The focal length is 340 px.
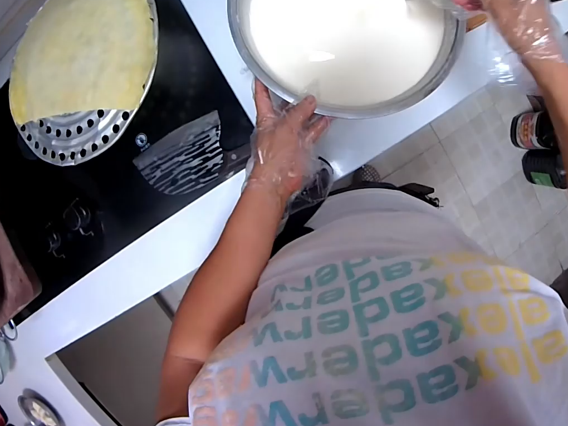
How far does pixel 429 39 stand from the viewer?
1.238 ft

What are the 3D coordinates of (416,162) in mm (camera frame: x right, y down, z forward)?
(504, -186, 1231)

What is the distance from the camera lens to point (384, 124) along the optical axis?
47.2cm

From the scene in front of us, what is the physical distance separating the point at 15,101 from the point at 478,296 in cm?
64.3

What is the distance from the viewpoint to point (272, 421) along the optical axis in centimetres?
16.7

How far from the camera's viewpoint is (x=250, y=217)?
1.077ft

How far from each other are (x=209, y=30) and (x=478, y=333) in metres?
0.513

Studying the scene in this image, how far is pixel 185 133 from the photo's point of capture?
48.5cm

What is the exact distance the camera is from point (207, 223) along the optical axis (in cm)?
50.1

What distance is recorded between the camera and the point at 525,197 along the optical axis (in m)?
1.302

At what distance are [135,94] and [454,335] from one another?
418mm

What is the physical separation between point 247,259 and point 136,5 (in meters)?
0.357

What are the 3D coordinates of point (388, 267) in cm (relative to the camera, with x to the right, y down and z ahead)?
(7.1, 3.9, 22.8)

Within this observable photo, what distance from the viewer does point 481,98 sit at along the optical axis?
1.179 m

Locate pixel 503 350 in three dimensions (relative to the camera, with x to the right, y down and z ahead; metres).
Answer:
(0.115, 0.079, 0.147)

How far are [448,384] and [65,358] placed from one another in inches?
33.50

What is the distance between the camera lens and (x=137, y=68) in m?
0.380

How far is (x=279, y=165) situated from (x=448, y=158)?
43.09 inches
